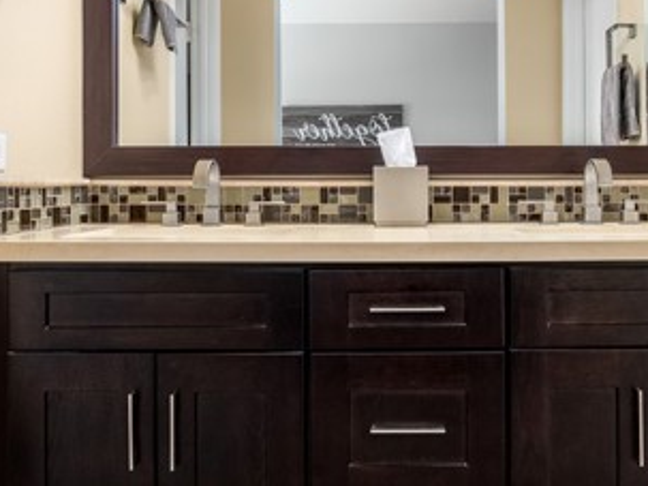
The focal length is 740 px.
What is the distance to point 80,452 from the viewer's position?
1.44m

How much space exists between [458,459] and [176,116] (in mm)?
1156

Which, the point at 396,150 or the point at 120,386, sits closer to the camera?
the point at 120,386

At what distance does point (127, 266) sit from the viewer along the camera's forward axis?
4.67 feet

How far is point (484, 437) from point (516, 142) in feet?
2.87

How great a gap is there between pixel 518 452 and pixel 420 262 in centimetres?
40

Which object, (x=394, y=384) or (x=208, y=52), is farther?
(x=208, y=52)

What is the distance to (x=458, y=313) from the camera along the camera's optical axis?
137 centimetres

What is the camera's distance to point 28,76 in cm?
172

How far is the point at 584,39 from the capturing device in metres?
1.90

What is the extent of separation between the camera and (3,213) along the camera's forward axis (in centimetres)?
161

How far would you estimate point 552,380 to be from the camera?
135 cm

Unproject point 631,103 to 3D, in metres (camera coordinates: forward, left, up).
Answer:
(1.90, -0.84, 0.38)

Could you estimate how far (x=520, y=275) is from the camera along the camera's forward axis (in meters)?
1.36

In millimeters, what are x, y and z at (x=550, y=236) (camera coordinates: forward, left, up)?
(1409, -446, 13)

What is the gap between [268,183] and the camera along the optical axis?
1977 mm

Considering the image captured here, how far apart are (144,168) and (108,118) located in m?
0.16

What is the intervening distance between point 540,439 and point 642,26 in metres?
1.18

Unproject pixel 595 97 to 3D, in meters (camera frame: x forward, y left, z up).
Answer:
(1.91, -0.74, 0.39)

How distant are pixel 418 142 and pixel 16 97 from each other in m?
0.96
